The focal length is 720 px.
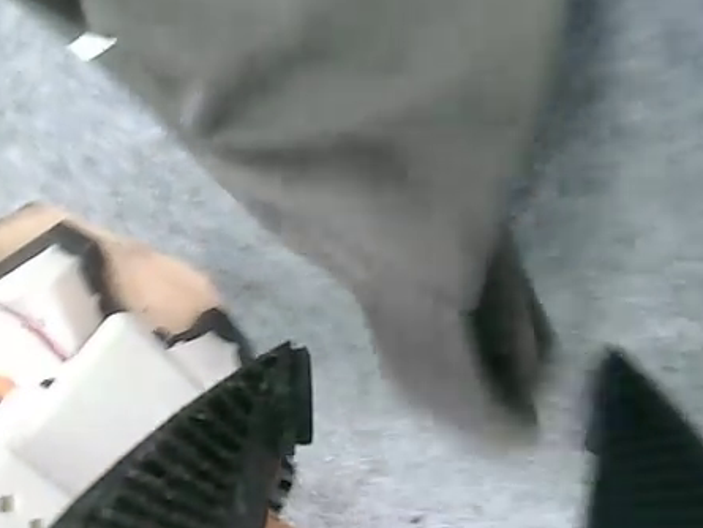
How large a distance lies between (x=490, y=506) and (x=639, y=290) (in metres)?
0.10

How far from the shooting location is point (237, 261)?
0.653 ft

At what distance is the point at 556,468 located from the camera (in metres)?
0.21

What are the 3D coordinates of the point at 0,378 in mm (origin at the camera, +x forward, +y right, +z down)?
(231, -113, 37)

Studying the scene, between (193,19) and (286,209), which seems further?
(286,209)

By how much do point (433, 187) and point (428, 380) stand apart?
0.06 metres

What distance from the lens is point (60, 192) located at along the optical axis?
0.20m

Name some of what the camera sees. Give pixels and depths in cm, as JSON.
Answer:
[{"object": "olive shirt", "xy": [357, 89], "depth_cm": 15.3}]

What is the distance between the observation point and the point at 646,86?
13.5 centimetres

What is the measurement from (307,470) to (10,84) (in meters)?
0.15

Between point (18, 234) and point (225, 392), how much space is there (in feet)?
0.46

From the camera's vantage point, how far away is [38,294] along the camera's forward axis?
211mm

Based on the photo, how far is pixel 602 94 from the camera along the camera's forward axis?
139 millimetres

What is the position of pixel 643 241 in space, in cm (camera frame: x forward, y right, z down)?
(15.5, 6.3, -0.5)

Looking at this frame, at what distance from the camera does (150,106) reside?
17.5cm

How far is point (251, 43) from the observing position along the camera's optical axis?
15.3cm

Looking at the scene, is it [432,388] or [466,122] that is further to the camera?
[432,388]

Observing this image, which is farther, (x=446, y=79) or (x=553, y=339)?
(x=553, y=339)
